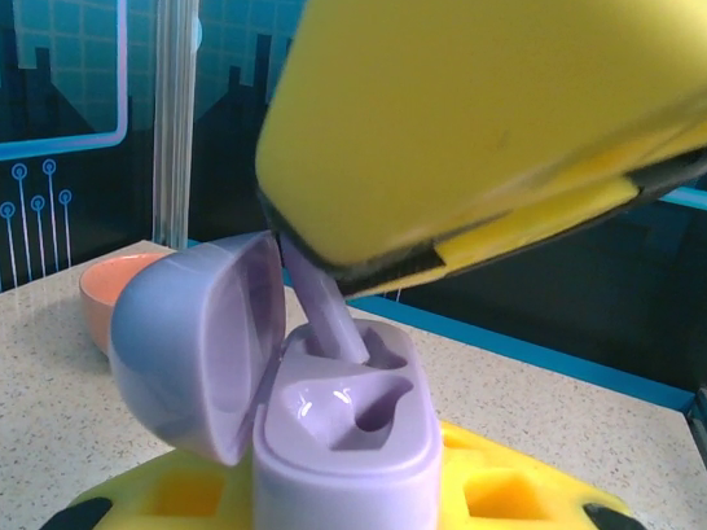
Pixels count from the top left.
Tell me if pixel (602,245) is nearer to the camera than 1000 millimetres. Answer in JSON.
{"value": true}

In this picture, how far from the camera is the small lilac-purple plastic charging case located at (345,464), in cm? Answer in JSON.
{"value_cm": 4.7}

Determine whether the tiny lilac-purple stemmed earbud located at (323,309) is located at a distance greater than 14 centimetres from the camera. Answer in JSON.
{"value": false}

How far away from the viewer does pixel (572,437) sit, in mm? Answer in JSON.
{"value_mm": 467}

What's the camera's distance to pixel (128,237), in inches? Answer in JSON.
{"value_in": 27.8}

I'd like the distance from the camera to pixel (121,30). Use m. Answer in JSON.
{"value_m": 0.599}

